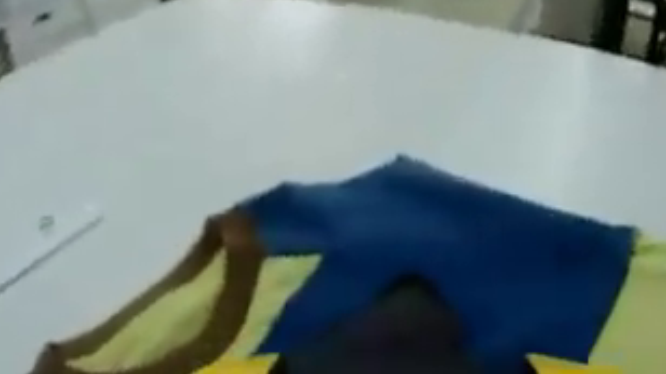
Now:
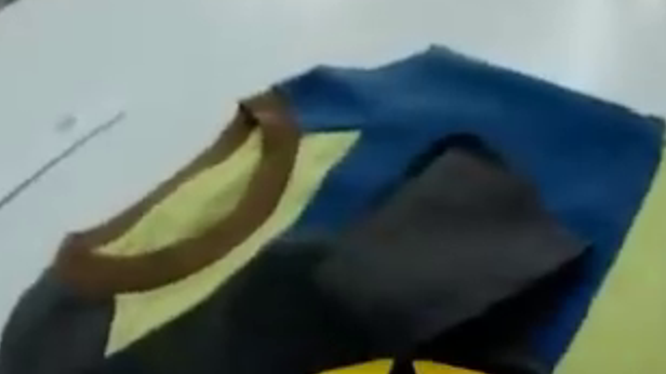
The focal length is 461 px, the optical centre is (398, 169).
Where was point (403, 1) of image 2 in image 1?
[375, 102]
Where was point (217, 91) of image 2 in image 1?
[188, 203]
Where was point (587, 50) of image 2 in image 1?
[558, 150]
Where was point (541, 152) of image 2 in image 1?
[501, 274]
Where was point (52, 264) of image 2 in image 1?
[33, 372]
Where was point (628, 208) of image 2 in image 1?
[588, 330]
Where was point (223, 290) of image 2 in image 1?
out of view
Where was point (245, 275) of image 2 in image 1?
out of view
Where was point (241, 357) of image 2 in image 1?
out of view
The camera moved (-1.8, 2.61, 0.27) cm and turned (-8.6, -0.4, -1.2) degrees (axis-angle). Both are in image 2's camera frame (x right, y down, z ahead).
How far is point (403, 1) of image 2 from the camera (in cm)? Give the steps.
Match in image 1: (375, 102)
Lens distortion: too large to triangulate
Depth by eye ≈ 34.9 cm
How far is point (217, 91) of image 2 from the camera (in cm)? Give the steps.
Match in image 1: (188, 203)
Lens distortion: too large to triangulate
Depth by eye ≈ 26.3 cm
